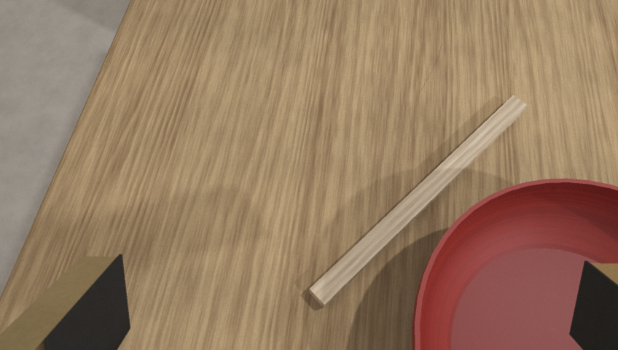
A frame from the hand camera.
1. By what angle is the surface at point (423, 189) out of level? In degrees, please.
0
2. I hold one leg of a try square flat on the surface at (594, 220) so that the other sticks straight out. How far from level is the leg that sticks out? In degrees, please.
40
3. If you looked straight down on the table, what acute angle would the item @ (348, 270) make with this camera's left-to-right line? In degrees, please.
43
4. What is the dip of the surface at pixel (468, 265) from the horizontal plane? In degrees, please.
32
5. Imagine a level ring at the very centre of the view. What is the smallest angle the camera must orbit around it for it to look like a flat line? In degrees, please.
63
